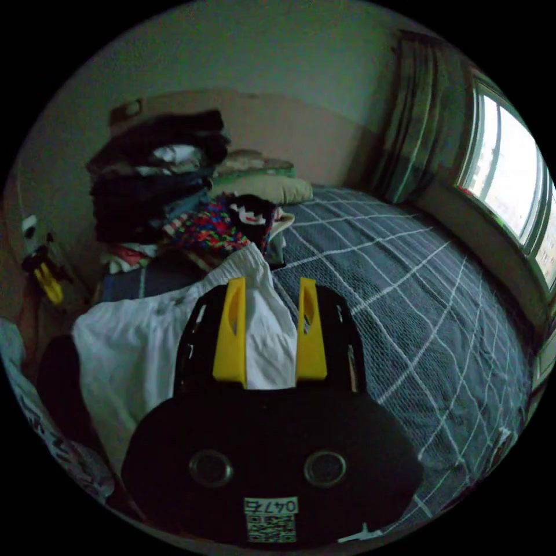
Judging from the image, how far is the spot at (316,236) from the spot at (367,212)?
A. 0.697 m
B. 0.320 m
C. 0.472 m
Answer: A
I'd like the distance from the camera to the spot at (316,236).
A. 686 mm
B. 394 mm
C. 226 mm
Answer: A
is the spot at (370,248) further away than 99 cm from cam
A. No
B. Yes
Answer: A
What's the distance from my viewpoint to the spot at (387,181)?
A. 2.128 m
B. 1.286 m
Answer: B
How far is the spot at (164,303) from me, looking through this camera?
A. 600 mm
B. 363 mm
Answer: B
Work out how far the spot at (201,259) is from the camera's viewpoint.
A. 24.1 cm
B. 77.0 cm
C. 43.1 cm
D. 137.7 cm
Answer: C
